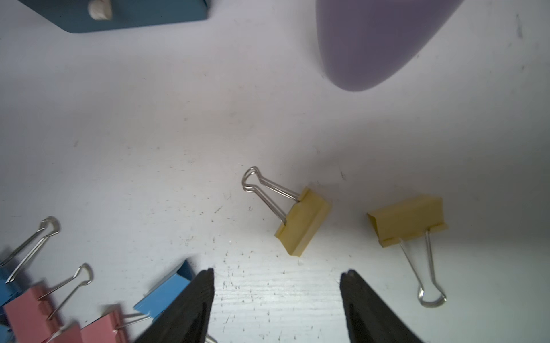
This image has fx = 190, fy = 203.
Q: I'd like the distance from the camera to pixel (94, 229). Report lengths in centimeters.
A: approximately 20.5 cm
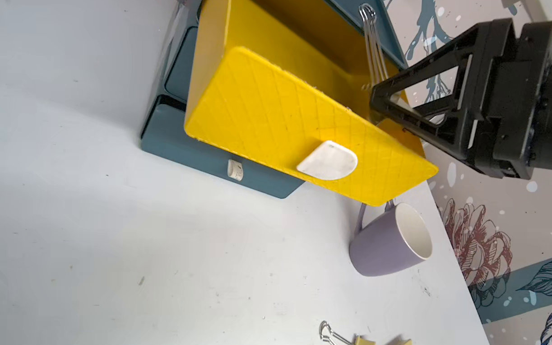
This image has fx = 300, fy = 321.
Q: I'd like the distance from the camera to pixel (264, 82). Report lengths in centimeters.
A: approximately 16.7 cm
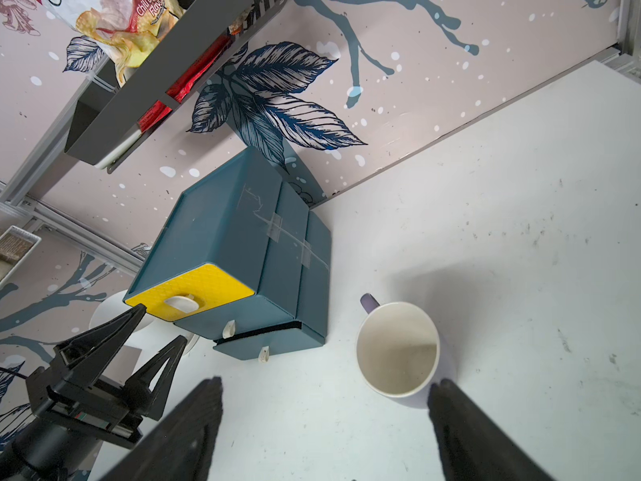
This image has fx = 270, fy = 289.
Q: I'd like the distance from the camera to pixel (410, 39). Report lengths in centimeters.
A: approximately 46.1 cm
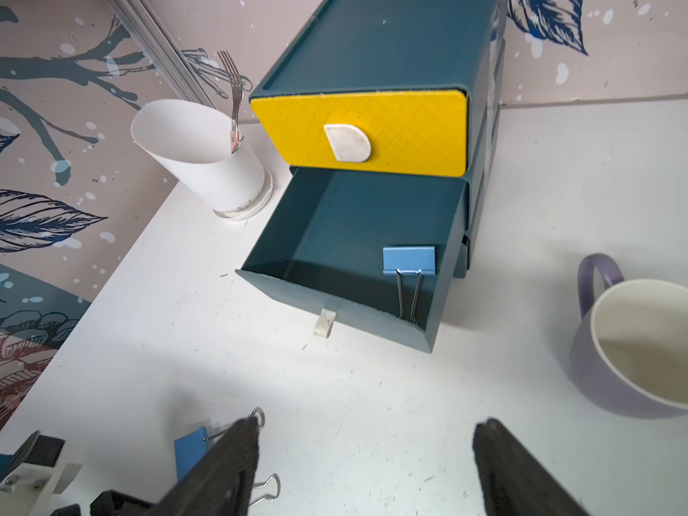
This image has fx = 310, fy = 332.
Q: I'd like the distance from the camera to pixel (1, 290). Report lengths in centimeters.
A: approximately 51.5 cm
